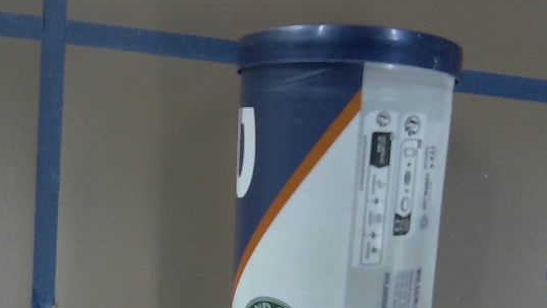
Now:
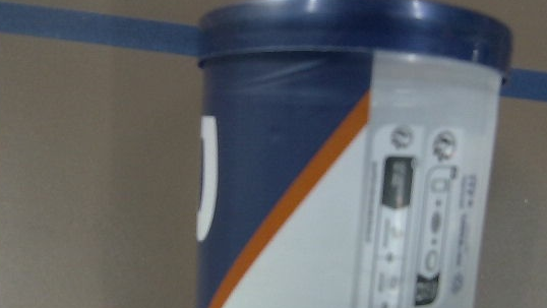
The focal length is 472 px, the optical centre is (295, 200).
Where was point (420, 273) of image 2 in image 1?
[397, 213]
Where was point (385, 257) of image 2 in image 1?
[373, 200]
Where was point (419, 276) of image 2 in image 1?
[396, 215]
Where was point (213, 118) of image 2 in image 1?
[251, 108]
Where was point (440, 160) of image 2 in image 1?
[410, 134]
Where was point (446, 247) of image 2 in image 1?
[415, 195]
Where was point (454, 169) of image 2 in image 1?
[420, 141]
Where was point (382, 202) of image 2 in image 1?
[370, 163]
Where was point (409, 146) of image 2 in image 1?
[388, 125]
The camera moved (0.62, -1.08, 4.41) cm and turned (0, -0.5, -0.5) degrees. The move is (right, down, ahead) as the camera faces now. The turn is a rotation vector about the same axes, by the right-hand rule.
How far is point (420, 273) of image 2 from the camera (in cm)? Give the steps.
Match in image 1: (397, 213)
Lens distortion: small
With the camera's turn undone = (397, 213) rotated by (0, 0.5, 0.5) degrees = (401, 214)
Shift in y = 214 - 273 = -59 px
Pixels from centre = 214 - 200 = 14 px
Depth = (focal length * move down - pixels from centre * move ahead) / shift = (472 * (-1.08) - 14 * 4.41) / (-59) = (-509.76 - 61.74) / (-59) = -571.5 / (-59) = 9.7 cm
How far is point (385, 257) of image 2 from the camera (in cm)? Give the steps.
Match in image 1: (373, 200)
Lens distortion: small
With the camera's turn undone = (373, 200) rotated by (0, 0.5, 0.5) degrees = (377, 201)
Shift in y = 201 - 257 = -56 px
Pixels from centre = 201 - 200 = 1 px
Depth = (focal length * move down - pixels from centre * move ahead) / shift = (472 * (-1.08) - 1 * 4.41) / (-56) = (-509.76 - 4.41) / (-56) = -514.17 / (-56) = 9.2 cm
